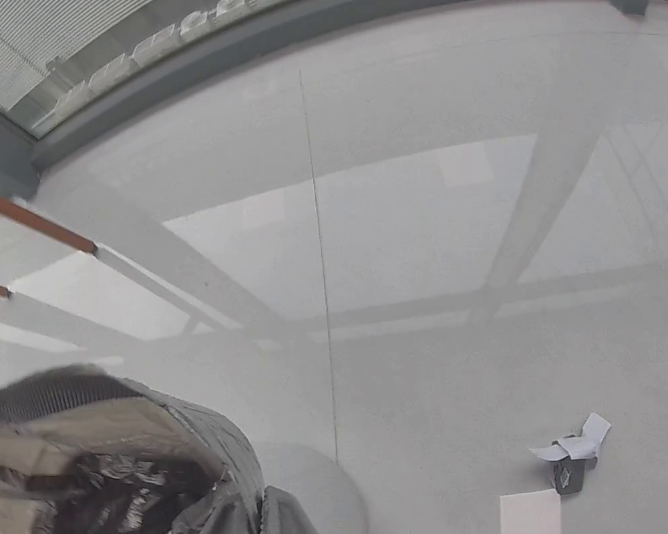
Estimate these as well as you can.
distance from camera to pixel <163, 216>: 19.3 inches.
pixel <186, 85> distance from lens: 24.2 inches.
measured depth of pixel <375, 456>: 12.6 inches.
